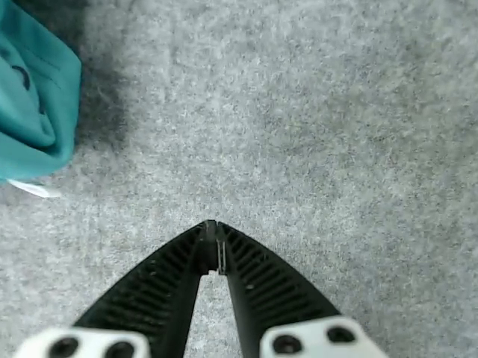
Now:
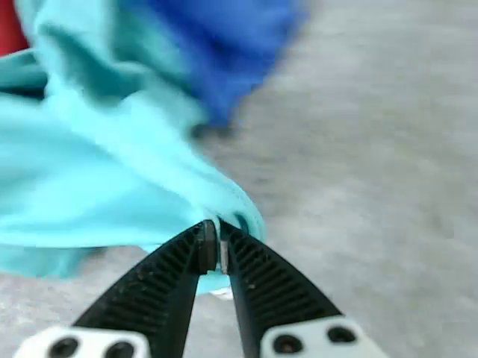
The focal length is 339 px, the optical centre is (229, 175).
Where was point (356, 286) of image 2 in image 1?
[370, 139]
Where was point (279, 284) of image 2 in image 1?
on the gripper
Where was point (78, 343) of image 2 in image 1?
on the gripper
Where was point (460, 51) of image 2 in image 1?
out of view
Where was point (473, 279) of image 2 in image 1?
out of view
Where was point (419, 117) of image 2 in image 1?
out of view
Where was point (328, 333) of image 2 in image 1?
on the gripper
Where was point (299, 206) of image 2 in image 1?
[268, 44]
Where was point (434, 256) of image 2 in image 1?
[470, 72]
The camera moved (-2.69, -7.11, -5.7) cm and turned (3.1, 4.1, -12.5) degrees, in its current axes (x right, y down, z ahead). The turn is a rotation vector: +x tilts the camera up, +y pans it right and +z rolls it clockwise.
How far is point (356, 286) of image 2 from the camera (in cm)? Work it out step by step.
Match in image 1: (370, 139)
Lens distortion: small
Corrected for the turn = (370, 139) rotated by (-3.1, -4.1, 12.5) degrees = (345, 186)
Disparity in y = 186 − 286 = -100 px
Pixels from centre = 186 − 175 = 11 px
Depth = (focal length × move down − pixels from centre × move ahead) ÷ disparity = (339 × (-7.11) − 11 × (-5.7)) ÷ (-100) = (-2410.29 − (-62.7)) ÷ (-100) = -2347.59 ÷ (-100) = 23.5 cm
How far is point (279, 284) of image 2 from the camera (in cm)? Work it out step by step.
Match in image 1: it moves with the camera, so can't triangulate
Depth by eye ≈ 9.4 cm
